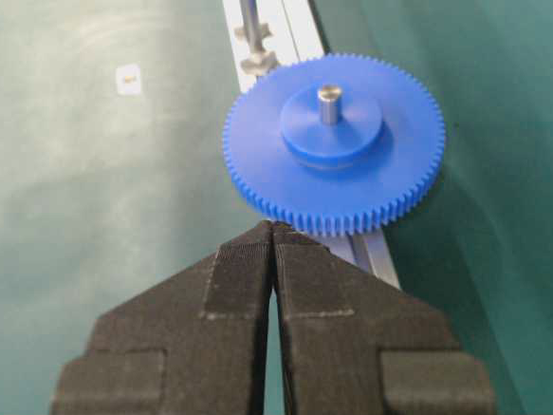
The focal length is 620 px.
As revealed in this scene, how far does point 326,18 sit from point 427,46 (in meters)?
0.08

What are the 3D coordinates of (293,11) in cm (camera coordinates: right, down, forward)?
(1.2, -13.7, 43.7)

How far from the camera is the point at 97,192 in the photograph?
1.278 ft

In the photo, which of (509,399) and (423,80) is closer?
(509,399)

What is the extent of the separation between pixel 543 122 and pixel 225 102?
8.09 inches

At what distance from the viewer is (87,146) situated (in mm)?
413

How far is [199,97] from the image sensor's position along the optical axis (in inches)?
16.84

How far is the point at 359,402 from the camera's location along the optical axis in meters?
0.08

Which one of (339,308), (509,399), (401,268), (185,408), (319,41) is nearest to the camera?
(185,408)

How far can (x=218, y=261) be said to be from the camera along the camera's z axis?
12.1 cm

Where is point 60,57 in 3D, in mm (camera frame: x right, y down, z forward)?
(-163, -113, 467)

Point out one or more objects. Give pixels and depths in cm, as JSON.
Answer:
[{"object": "gear", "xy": [330, 189], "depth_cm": 30.5}]

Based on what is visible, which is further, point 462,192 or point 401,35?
point 401,35

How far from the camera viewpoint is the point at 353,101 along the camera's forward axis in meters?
0.32

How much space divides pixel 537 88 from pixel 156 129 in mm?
251

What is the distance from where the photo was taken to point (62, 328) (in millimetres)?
338

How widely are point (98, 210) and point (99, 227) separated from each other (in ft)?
0.04

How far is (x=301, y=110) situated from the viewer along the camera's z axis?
1.064ft
